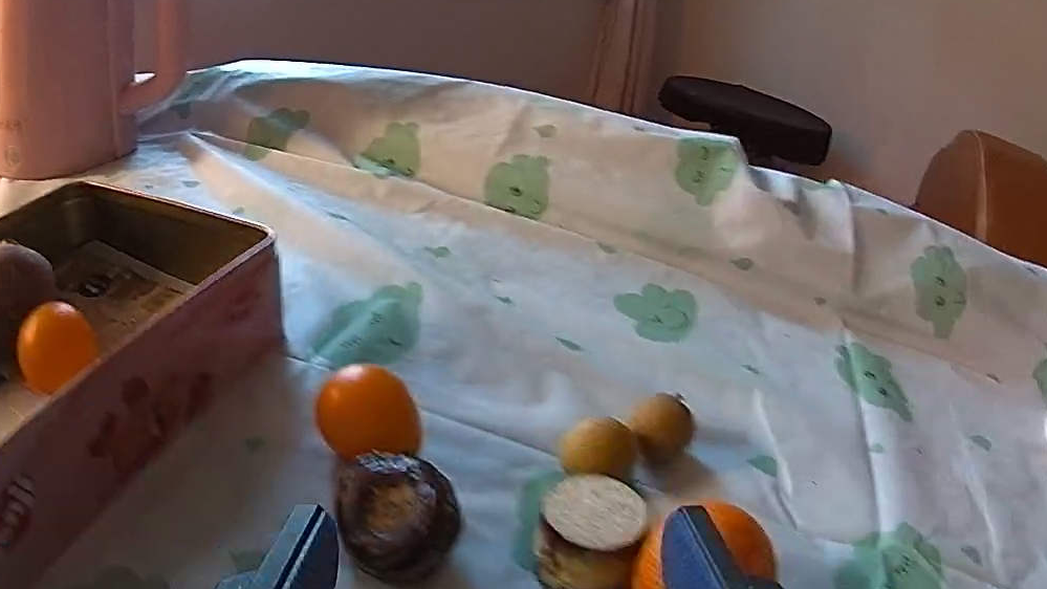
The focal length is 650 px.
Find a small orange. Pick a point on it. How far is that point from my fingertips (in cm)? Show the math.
Where the fingertips would meet: at (501, 525), depth ~ 12.9 cm
Small orange: at (363, 409), depth ~ 20.6 cm
Forward = object depth - fingertip depth = 20.6 - 12.9 = 7.7 cm
Right of the fingertips ~ -4.4 cm
Down from the fingertips ~ -1.7 cm
Total distance = sqrt(forward**2 + right**2 + down**2) = sqrt(7.7**2 + (-4.4)**2 + (-1.7)**2) = 9.0 cm
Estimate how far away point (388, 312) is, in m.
0.296
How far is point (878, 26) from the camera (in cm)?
180.4
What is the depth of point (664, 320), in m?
0.327
